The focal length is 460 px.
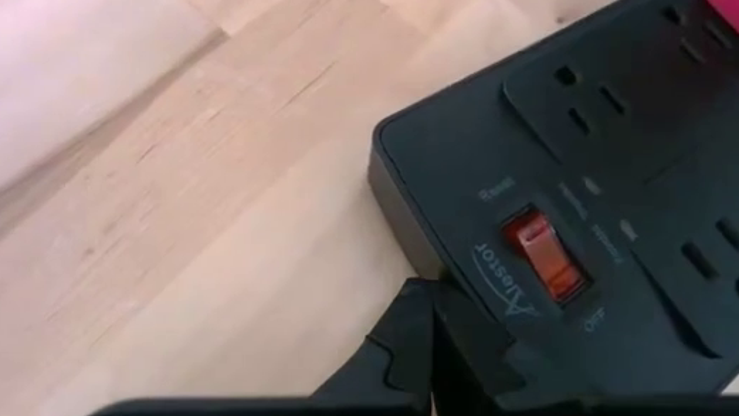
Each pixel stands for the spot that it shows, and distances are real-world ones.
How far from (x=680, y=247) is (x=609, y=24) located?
6.5 centimetres

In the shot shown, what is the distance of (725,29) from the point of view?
0.430 ft

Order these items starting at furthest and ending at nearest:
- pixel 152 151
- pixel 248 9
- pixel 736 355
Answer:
pixel 248 9, pixel 152 151, pixel 736 355

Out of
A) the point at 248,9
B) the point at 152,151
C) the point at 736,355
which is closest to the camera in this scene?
the point at 736,355

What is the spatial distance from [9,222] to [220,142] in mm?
55

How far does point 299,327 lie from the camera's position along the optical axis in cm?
11.8

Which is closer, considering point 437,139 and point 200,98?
point 437,139

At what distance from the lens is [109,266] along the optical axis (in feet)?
0.382

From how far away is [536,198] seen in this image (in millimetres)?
108

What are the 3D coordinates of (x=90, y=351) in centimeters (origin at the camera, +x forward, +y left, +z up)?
(10.9, 6.6, -3.4)

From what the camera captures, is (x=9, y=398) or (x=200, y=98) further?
(x=200, y=98)

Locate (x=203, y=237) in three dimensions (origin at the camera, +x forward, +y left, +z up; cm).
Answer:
(12.2, 4.4, -0.8)

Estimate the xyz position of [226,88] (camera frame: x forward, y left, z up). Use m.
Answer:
(0.139, 0.042, 0.035)

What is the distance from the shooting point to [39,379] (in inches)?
4.15

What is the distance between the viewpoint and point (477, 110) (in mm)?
115

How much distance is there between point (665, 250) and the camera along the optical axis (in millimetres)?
105

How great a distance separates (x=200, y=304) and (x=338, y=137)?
0.198 feet

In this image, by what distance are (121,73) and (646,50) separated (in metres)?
0.149

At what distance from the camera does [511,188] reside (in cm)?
10.8

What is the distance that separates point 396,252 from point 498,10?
10.0 centimetres

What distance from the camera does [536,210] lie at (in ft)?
0.348

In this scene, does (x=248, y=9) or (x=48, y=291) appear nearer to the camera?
(x=48, y=291)
